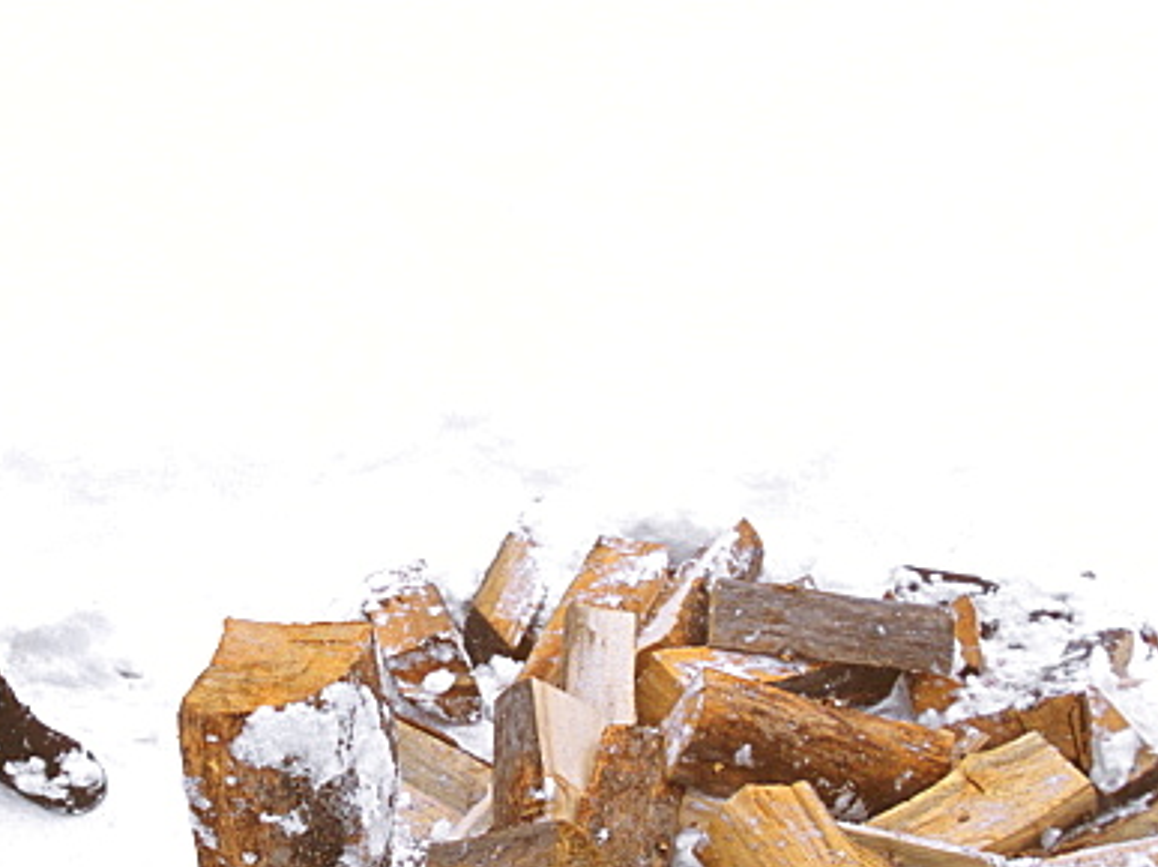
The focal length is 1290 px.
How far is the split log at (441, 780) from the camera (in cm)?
297.5
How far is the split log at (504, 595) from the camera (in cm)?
340.2
